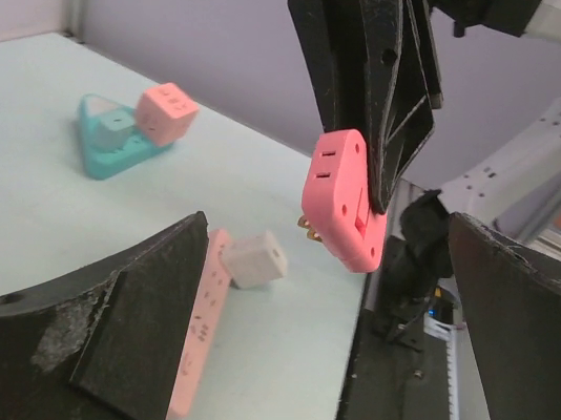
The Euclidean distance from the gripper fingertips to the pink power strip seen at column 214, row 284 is 12.5 inches.
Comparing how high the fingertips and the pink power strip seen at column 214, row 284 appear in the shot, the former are higher.
